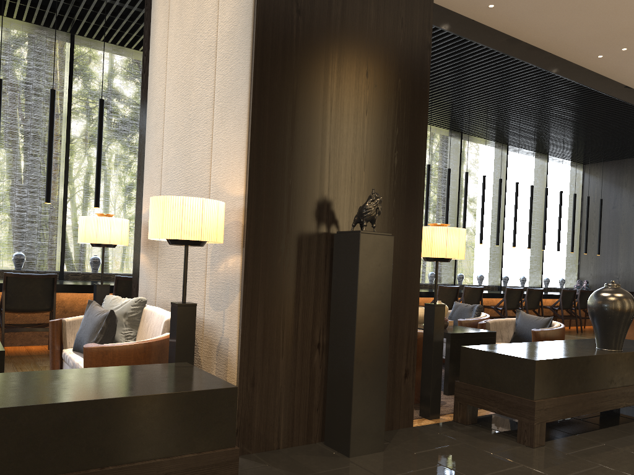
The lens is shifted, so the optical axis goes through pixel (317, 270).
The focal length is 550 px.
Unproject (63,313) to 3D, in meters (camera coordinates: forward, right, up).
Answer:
(6.17, -2.85, -0.49)

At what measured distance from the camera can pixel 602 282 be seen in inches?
526

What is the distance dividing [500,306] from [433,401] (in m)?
6.49

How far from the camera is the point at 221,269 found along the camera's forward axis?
124 inches

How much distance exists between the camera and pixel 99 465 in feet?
6.20

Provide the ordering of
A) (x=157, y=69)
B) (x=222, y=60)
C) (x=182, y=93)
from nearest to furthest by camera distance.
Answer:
(x=222, y=60) < (x=182, y=93) < (x=157, y=69)

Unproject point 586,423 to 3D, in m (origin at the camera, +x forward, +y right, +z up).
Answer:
(3.83, 1.88, -1.08)

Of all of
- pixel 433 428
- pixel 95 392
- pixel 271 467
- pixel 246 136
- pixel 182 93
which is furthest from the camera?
pixel 182 93

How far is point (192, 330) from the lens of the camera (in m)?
2.79

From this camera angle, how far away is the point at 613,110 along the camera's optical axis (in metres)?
9.36

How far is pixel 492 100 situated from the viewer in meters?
9.18

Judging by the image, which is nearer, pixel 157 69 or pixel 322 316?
pixel 322 316

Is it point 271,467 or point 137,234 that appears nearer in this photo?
point 271,467

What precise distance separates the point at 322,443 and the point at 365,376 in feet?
1.65

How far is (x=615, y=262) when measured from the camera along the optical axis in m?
13.1

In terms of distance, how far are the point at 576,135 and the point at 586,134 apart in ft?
0.59

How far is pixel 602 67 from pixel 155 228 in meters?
7.94

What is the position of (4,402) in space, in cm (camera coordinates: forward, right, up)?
(178, -102, -43)

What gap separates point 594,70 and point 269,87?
7.29 metres

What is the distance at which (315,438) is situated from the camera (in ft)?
10.3

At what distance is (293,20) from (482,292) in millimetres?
6817

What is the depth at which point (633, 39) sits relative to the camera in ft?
23.5

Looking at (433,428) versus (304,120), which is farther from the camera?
(433,428)
